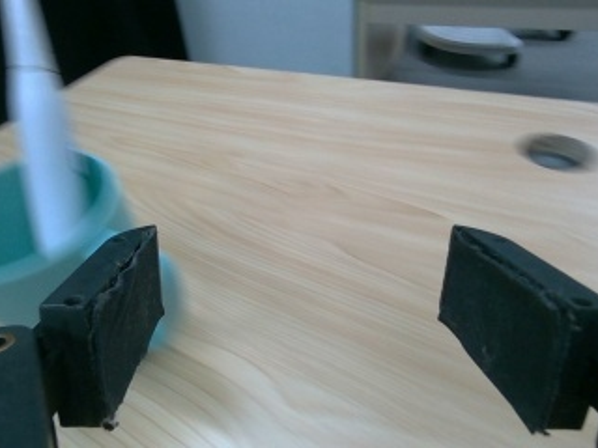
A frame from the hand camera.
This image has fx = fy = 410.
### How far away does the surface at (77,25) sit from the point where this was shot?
Approximately 127.6 cm.

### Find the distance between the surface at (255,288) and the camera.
25.4 cm, roughly.

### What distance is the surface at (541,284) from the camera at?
It's roughly 7.1 cm from the lens.

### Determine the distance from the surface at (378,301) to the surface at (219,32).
Close to 137.0 cm.

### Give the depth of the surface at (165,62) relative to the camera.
Roughly 54.2 cm.

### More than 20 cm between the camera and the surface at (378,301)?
yes

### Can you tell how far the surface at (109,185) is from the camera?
About 17.9 cm.

